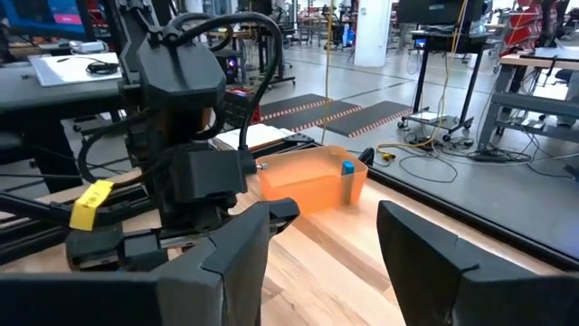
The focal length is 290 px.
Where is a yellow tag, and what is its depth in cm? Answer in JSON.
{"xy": [95, 195], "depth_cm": 19.9}
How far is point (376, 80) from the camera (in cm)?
511.7
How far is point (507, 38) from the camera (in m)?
3.18
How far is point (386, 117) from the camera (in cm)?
357.0
